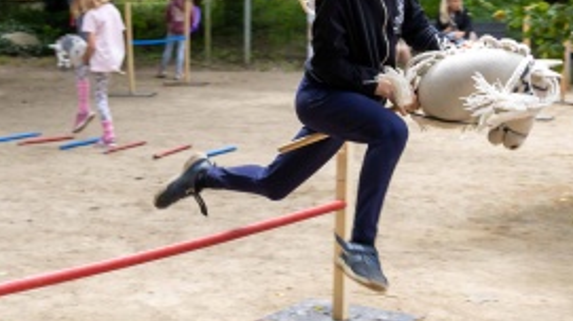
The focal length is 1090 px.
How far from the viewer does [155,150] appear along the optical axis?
34.2ft

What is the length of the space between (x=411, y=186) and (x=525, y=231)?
161cm

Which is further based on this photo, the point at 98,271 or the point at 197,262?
the point at 197,262

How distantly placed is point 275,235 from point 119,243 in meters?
1.03

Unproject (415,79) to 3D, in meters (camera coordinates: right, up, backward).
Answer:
(0.49, 0.31, -4.13)

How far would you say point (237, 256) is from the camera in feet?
21.8

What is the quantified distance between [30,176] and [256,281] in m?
3.67

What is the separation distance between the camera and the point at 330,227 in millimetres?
7341

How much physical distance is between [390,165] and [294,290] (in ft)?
5.90

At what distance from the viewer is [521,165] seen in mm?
9827

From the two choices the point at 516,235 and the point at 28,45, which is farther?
the point at 28,45

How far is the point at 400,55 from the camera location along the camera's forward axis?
172 inches

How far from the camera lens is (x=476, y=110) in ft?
12.7

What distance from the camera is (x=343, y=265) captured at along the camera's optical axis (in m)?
4.44

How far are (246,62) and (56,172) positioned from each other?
10.3 metres

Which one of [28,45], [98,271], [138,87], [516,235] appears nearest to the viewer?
[98,271]

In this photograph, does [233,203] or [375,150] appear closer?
[375,150]

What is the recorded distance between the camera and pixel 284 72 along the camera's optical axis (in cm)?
1883

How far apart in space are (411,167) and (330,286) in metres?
3.84

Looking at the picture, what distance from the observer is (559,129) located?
12.1 meters

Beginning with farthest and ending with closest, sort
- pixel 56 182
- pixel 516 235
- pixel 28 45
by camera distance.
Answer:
pixel 28 45, pixel 56 182, pixel 516 235

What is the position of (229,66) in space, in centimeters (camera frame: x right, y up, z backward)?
(-102, 169, -1959)

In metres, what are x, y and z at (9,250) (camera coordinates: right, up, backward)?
(-1.67, -0.54, -6.69)
